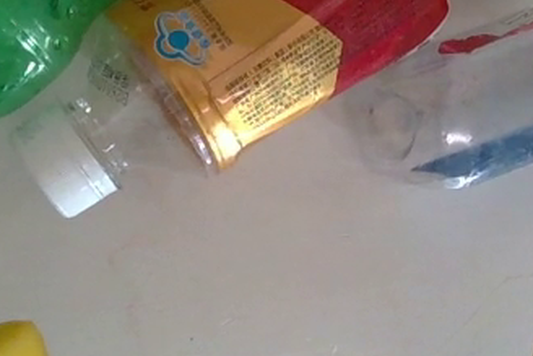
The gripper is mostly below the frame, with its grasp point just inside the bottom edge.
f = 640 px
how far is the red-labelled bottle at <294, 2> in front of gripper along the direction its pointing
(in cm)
9.9 centimeters.

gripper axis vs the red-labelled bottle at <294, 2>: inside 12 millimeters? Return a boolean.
False

